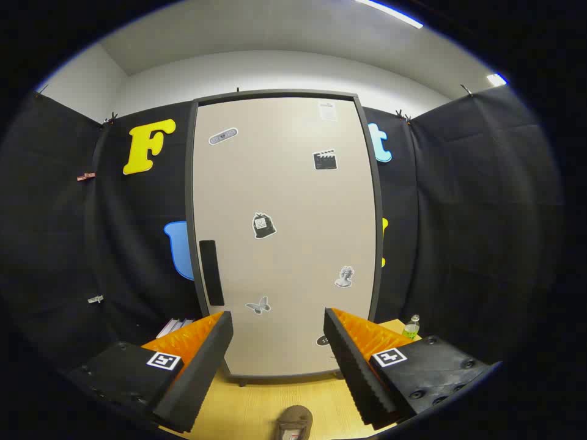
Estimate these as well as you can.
### How far does pixel column 307, row 349 lie from the point of view of this shot (centimetres)? No need to be exact. Return JSON.
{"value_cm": 38}

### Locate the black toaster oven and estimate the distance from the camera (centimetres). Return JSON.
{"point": null, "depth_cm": null}

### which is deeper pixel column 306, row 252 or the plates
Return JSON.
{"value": null}

